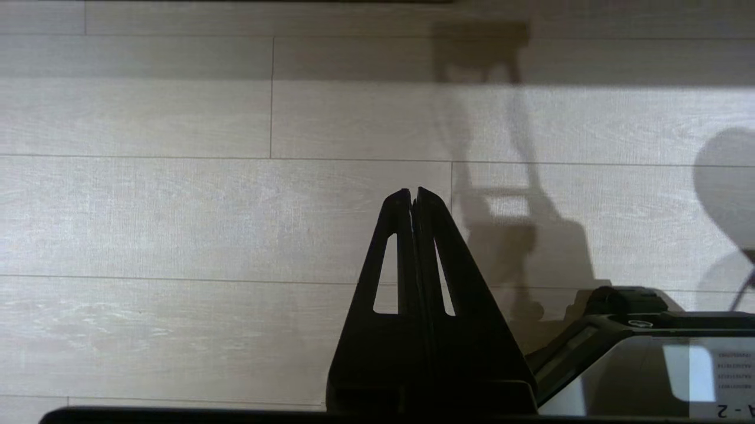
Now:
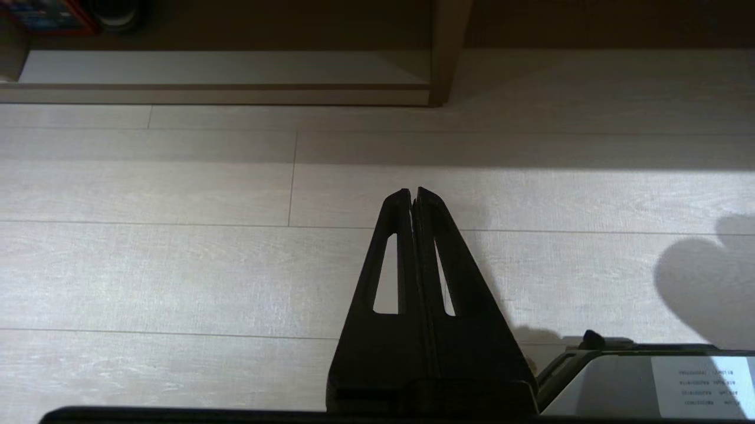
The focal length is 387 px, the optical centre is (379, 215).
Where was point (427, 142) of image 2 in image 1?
[435, 51]
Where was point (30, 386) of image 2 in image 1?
[13, 331]
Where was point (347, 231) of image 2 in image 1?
[338, 163]
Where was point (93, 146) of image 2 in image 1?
[20, 58]
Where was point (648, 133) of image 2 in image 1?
[712, 38]
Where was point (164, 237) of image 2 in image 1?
[129, 172]
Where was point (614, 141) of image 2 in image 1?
[667, 48]
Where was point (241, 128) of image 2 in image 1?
[203, 32]
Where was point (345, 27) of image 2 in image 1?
out of view
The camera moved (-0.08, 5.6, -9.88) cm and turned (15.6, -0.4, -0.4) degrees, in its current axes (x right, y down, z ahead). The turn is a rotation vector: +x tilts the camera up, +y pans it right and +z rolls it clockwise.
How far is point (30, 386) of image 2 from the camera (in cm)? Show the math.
Match in image 1: (13, 331)
Lens distortion: small
With the camera's turn undone = (13, 331) rotated by (-15.6, 0.4, 0.4) degrees = (-31, 455)
Shift in y = 455 - 386 = 69 px
Pixels from centre = 455 - 215 = 240 px
Depth = (focal length · move down - pixels from centre · move ahead) / shift = (387 · 5.6 - 240 · (-9.88)) / 69 = (2167.2 - (-2371.2)) / 69 = 4538.4 / 69 = 65.8 cm
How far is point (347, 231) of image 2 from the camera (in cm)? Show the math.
Match in image 1: (338, 163)
Lens distortion: small
With the camera's turn undone = (338, 163) rotated by (-15.6, 0.4, 0.4) degrees = (341, 269)
Shift in y = 269 - 231 = 38 px
Pixels from centre = 269 - 215 = 54 px
Depth = (focal length · move down - pixels from centre · move ahead) / shift = (387 · 5.6 - 54 · (-9.88)) / 38 = (2167.2 - (-533.52)) / 38 = 2700.72 / 38 = 71.1 cm
